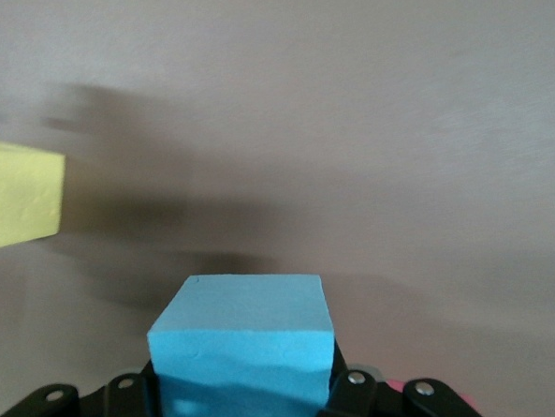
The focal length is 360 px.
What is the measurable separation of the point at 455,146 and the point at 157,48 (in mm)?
210

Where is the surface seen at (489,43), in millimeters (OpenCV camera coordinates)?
(129, -100, 218)

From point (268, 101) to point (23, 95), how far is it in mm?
189

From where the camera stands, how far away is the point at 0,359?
0.303 metres

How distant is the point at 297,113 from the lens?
24.1cm

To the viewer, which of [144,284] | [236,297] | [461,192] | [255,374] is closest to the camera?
[255,374]

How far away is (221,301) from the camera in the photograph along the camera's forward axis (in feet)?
0.435

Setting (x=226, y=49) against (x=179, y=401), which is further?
(x=226, y=49)

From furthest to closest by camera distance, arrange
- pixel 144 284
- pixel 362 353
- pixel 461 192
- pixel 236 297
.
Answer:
1. pixel 144 284
2. pixel 362 353
3. pixel 461 192
4. pixel 236 297

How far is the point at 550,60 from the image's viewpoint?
8.43 inches

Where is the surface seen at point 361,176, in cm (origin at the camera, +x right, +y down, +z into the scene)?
(5.5, -2.1, 23.9)

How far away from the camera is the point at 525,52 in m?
0.216

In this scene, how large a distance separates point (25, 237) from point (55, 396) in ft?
0.580

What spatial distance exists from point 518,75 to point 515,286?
131mm

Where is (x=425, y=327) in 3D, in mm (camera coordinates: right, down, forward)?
(100, 80, 243)

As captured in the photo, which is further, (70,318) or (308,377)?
(70,318)

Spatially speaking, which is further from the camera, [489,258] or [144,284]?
[144,284]

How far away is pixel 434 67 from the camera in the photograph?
0.736 feet

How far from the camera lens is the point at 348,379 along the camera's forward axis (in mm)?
112

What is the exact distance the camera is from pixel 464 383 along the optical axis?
0.243 meters

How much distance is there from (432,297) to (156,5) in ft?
0.896

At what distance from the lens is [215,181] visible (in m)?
0.255

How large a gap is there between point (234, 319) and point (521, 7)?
24.1 centimetres
